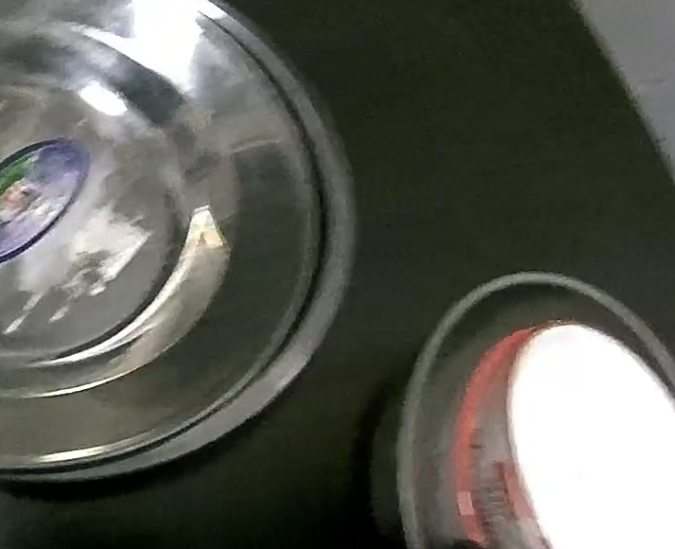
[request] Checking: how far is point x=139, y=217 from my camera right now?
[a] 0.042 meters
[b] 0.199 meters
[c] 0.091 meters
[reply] b
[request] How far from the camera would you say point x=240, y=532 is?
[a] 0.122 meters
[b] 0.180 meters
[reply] b
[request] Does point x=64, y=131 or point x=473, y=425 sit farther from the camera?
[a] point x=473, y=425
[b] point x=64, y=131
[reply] b
